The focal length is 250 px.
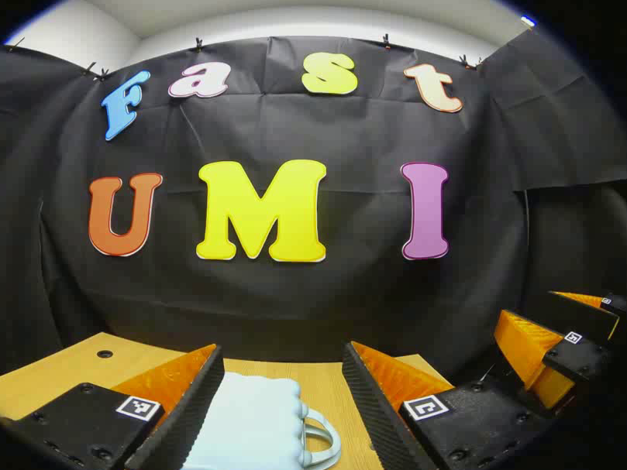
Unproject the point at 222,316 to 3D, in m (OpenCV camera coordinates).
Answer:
(-0.246, 0.255, 0.607)

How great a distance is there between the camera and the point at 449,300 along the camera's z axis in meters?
0.644

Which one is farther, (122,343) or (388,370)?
(122,343)

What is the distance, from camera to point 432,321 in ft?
2.127

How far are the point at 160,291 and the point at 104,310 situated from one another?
0.278 m

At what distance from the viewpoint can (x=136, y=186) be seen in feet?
1.967

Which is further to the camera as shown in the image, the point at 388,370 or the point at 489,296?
the point at 489,296

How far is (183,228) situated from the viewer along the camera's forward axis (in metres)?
0.609

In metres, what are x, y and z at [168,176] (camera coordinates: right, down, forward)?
(-0.421, -0.202, 0.613)

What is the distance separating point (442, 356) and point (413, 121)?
867mm

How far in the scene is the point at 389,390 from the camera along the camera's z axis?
8.3 centimetres

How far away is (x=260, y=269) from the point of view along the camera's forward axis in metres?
0.618

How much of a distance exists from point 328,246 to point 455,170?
489 mm

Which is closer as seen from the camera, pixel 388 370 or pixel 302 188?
pixel 388 370

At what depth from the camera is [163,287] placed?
1.951 ft

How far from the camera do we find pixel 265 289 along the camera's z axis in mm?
616

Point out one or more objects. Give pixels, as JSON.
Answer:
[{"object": "pale blue suitcase", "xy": [253, 432]}]

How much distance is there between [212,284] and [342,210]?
0.414 metres
